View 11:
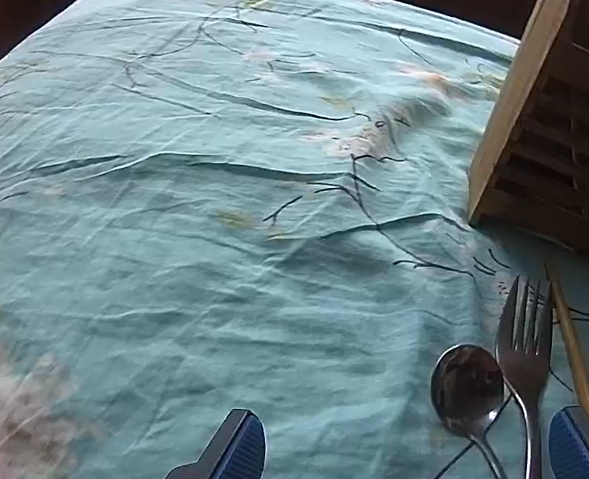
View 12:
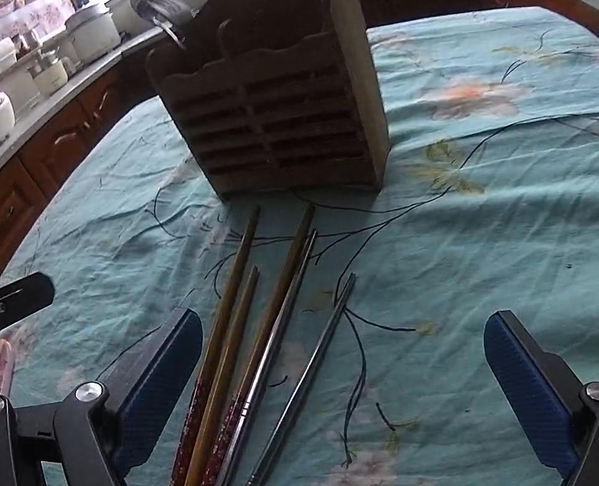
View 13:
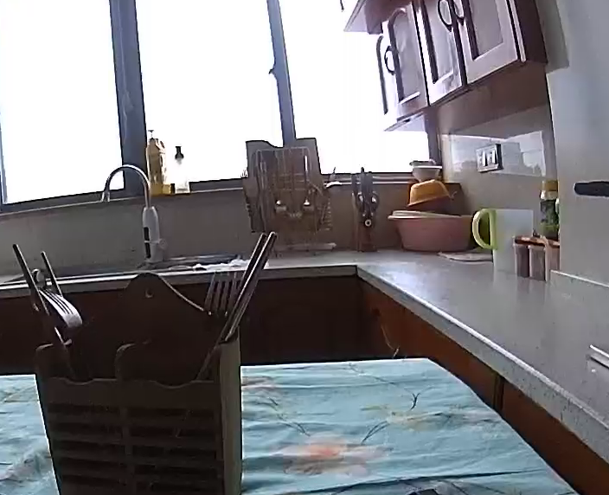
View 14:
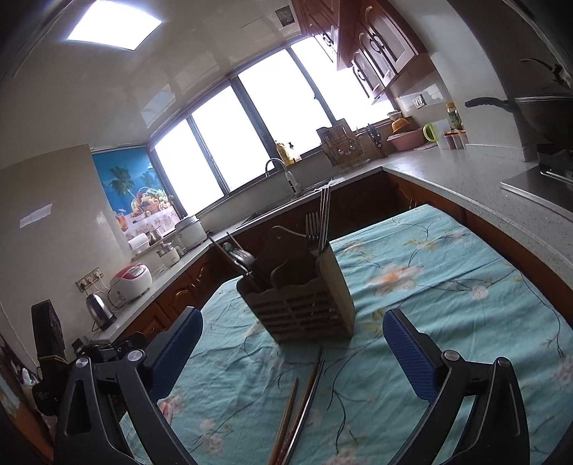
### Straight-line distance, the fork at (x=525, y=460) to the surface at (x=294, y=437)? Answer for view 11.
9.1 cm

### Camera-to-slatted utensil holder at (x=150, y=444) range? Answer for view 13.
35.2 cm

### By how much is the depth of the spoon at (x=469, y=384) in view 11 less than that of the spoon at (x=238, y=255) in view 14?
19.3 cm

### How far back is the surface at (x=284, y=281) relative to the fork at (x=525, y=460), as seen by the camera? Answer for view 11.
5.1 cm

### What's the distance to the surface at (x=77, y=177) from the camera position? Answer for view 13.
217.1 cm

